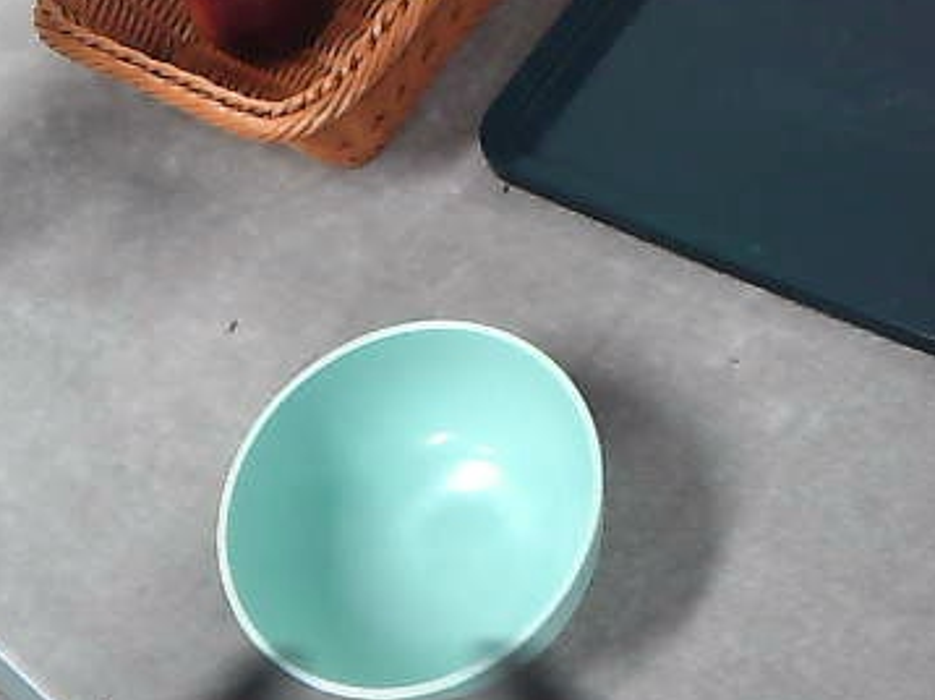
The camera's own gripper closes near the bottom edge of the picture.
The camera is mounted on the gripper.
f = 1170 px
Determine how far the end effector tips are from the teal bowl at (411, 510). (in mm)
269 millimeters

